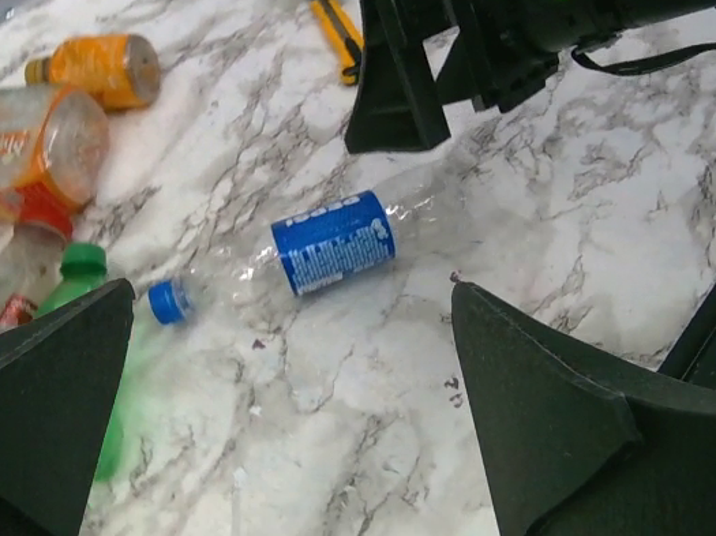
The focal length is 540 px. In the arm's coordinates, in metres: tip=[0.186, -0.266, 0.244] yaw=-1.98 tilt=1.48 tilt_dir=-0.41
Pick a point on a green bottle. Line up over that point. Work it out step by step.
Green bottle: pixel (85, 263)
Going straight down, the gripper lands at: (329, 461)
Gap right in the picture ≈ -0.169 m
Gap up in the picture ≈ 0.125 m
Picture right, in the arm's axes = (cos(yaw), sin(yaw)) = (cos(-1.98), sin(-1.98)) = (-0.398, -0.917)
Picture up, in the arm's axes = (-sin(yaw), cos(yaw)) = (0.917, -0.398)
Move = gap right × picture right + gap up × picture up = -0.169 × (-0.398, -0.917) + 0.125 × (0.917, -0.398) = (0.182, 0.105) m
New position = tip + move = (0.186, -0.266) + (0.182, 0.105) = (0.368, -0.161) m
Length of the move = √(0.182² + 0.105²) = 0.210 m
Already lined up (within 0.02 m)? 0.210 ≥ 0.02, so no
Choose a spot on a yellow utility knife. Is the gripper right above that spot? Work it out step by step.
Yellow utility knife: pixel (340, 29)
Going straight down, the gripper lands at: (329, 461)
Gap right in the picture ≈ 0.021 m
Gap up in the picture ≈ 0.395 m
Picture right, in the arm's axes = (cos(yaw), sin(yaw)) = (cos(-1.98), sin(-1.98)) = (-0.398, -0.917)
Picture up, in the arm's axes = (-sin(yaw), cos(yaw)) = (0.917, -0.398)
Move = gap right × picture right + gap up × picture up = 0.021 × (-0.398, -0.917) + 0.395 × (0.917, -0.398) = (0.354, -0.176) m
New position = tip + move = (0.186, -0.266) + (0.354, -0.176) = (0.540, -0.442) m
Length of the move = √(0.354² + (-0.176)²) = 0.395 m
Lined up (within 0.02 m)? 0.395 ≥ 0.02, so no
